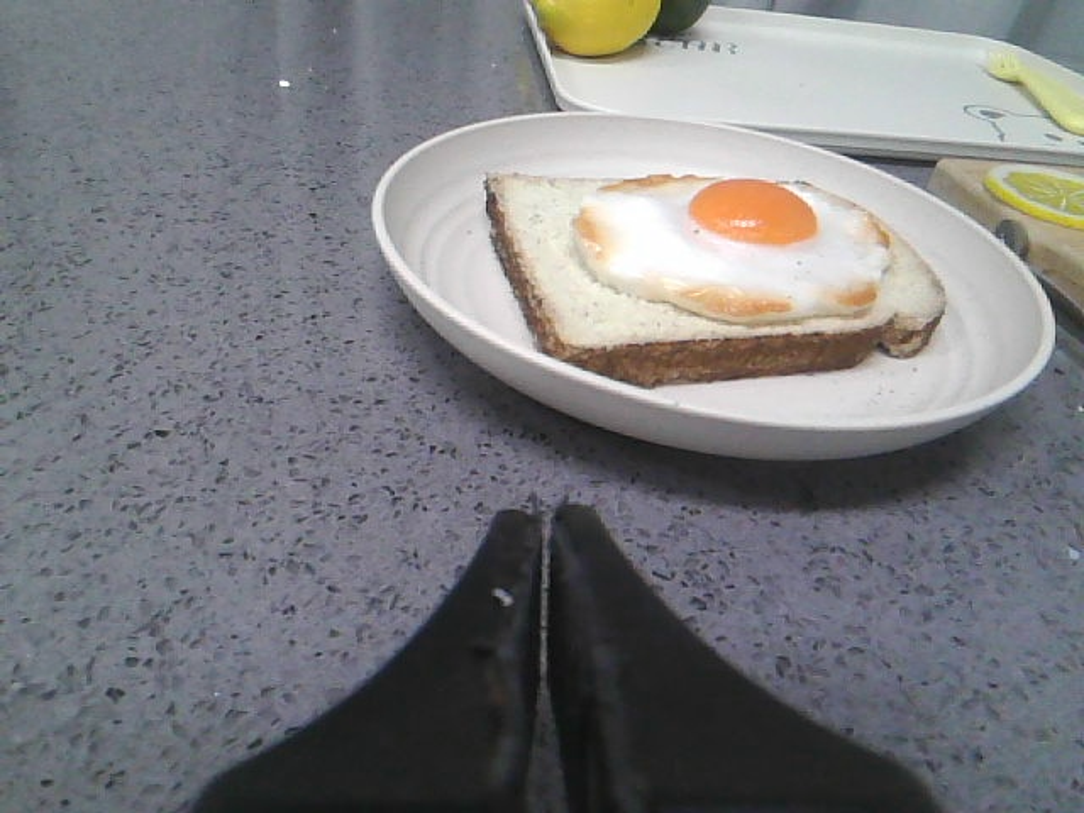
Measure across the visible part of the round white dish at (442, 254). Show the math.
Physical size ≈ 17.8 cm
Edges: (372, 225), (1050, 352)
Apparent size = √((1050 − 372)² + (352 − 225)²) = 690 px
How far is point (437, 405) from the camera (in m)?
0.213
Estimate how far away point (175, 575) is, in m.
0.161
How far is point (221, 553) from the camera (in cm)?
16.6
